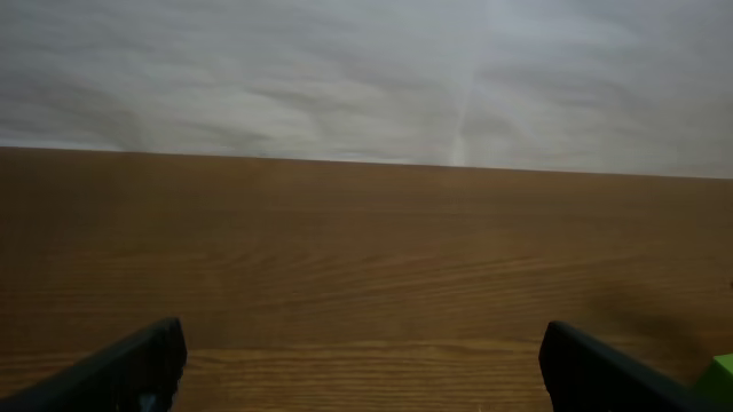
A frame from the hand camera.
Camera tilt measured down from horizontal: 30 degrees
